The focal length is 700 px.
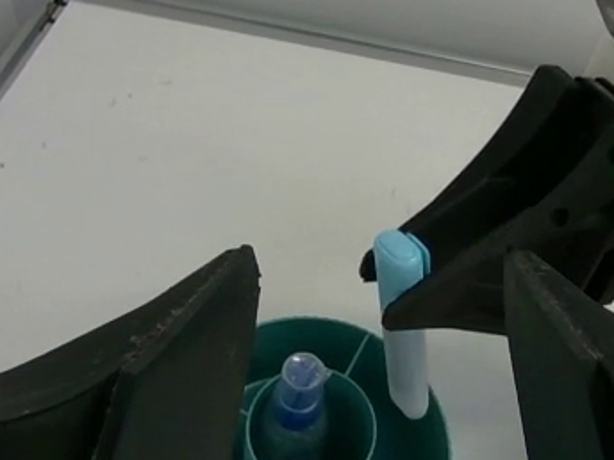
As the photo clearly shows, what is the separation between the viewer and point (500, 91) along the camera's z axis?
66.9 centimetres

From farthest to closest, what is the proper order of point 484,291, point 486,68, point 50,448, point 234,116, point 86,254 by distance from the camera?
1. point 486,68
2. point 234,116
3. point 86,254
4. point 484,291
5. point 50,448

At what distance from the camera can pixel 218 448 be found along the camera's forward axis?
12.4cm

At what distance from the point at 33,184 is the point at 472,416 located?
365mm

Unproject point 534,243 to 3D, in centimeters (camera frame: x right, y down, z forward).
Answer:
(8.7, 0.5, 25.9)

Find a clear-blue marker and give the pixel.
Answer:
(293,407)

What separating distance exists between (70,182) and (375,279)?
0.342 meters

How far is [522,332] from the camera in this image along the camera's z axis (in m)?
0.124

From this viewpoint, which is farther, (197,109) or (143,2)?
(143,2)

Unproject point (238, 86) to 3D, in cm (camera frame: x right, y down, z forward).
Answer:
(-6.1, -13.1, 64.2)

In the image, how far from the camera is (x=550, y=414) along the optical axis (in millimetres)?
101

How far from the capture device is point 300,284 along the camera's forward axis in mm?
520

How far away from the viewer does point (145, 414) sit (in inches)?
3.63

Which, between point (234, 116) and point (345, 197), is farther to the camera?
point (234, 116)

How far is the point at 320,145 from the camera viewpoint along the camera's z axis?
1.989 feet

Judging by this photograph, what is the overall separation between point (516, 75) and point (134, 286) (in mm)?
422

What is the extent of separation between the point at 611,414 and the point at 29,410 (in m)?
0.058

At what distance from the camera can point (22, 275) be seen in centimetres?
51.2
